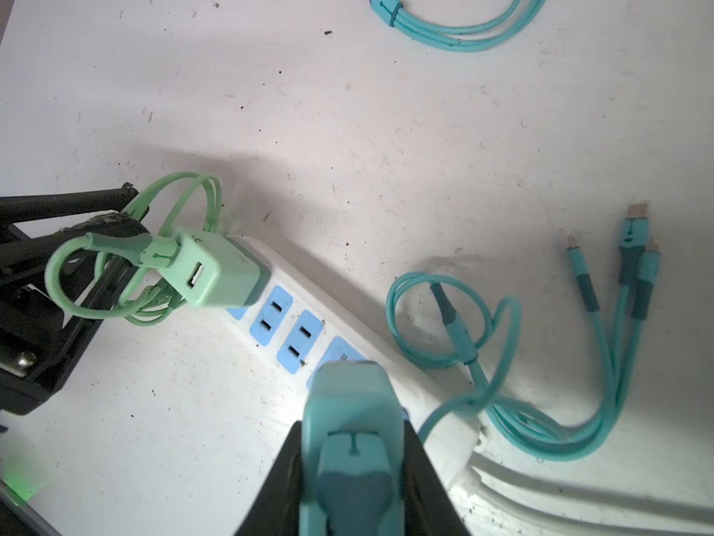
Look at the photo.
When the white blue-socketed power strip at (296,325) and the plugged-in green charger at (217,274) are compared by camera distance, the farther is the white blue-socketed power strip.
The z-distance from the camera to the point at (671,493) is 5.7 inches.
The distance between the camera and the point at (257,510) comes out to 2.3 inches.
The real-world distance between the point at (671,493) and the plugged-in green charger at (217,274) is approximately 9.4 inches.
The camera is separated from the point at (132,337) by 9.8 inches.
